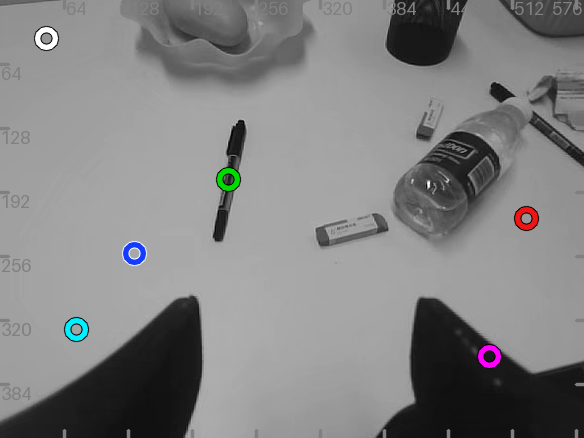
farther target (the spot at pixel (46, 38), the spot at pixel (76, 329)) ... the spot at pixel (46, 38)
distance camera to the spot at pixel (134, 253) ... 16in
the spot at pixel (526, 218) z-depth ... 17in
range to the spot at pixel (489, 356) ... 4in
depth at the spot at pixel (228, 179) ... 17in
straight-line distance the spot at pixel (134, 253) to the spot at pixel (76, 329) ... 3in
